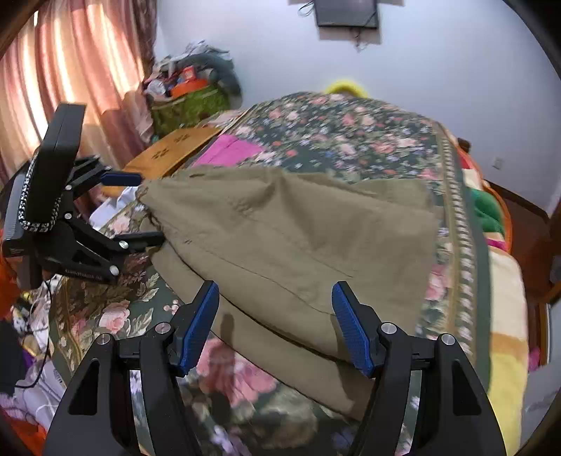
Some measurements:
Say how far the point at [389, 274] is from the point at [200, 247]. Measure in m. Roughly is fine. Around 0.18 meters.
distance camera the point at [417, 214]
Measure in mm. Around 217 millimeters.
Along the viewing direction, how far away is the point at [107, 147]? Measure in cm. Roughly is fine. Around 120 centimeters.
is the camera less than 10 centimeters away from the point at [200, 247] No.
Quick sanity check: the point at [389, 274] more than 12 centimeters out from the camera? Yes.
